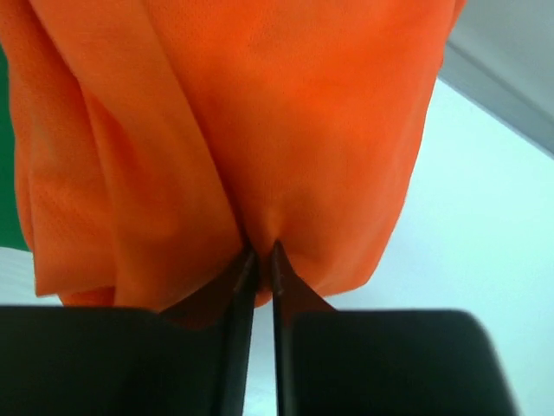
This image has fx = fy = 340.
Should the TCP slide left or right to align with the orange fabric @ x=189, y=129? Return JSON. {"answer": "left"}
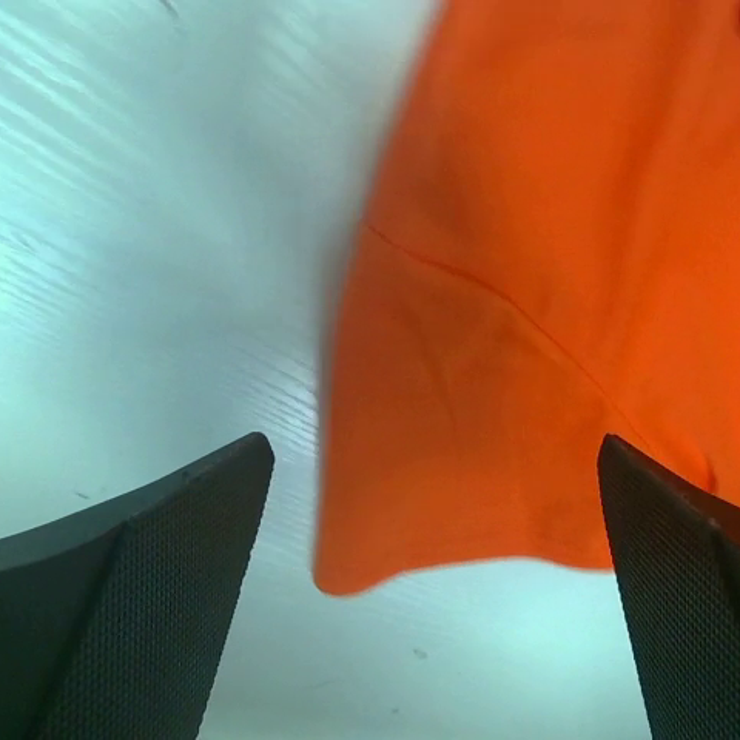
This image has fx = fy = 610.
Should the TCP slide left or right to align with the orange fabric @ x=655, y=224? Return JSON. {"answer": "right"}
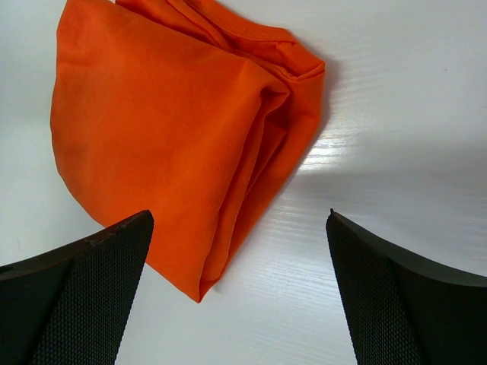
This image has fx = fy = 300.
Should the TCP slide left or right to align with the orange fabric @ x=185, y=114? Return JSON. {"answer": "left"}
